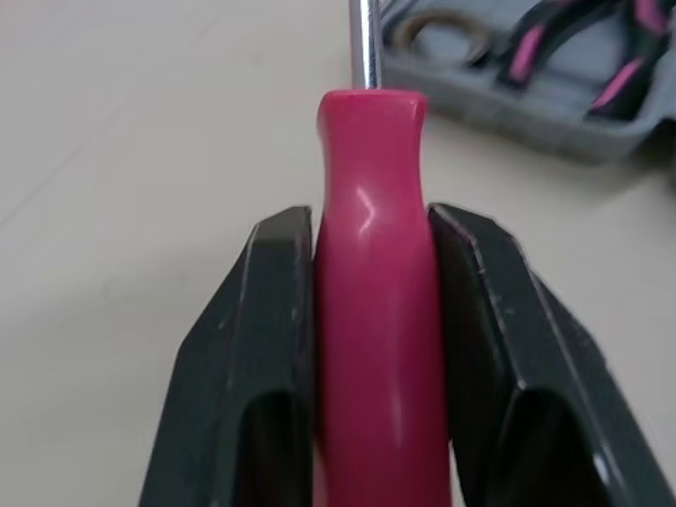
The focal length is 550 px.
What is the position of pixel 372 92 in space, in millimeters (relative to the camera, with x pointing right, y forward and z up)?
(6, 95, 28)

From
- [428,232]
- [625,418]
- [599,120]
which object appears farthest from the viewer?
[599,120]

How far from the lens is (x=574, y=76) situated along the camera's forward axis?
219 mm

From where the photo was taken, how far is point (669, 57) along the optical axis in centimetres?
20.9

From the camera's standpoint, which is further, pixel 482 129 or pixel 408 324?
pixel 482 129

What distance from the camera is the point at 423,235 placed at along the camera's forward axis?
8.3 centimetres

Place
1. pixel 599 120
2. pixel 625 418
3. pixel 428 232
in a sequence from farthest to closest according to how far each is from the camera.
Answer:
pixel 599 120 → pixel 428 232 → pixel 625 418

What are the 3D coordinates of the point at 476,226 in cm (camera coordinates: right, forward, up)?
(2.0, 7.9, 0.4)

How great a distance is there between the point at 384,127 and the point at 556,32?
0.575ft

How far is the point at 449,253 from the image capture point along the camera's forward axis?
7.9 centimetres

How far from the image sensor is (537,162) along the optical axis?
0.20m

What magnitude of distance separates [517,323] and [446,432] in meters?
0.02

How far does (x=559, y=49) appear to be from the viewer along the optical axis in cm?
23.1

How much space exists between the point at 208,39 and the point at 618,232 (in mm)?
235

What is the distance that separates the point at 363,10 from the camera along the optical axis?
104 millimetres

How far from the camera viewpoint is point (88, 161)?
25.6 cm

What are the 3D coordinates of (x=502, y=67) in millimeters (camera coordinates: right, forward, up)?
(68, 220, 77)

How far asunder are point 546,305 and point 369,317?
2.4 cm

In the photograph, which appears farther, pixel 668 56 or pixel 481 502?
pixel 668 56

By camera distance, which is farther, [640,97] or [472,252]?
[640,97]

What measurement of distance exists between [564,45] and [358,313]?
0.21m

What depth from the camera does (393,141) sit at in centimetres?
9.1
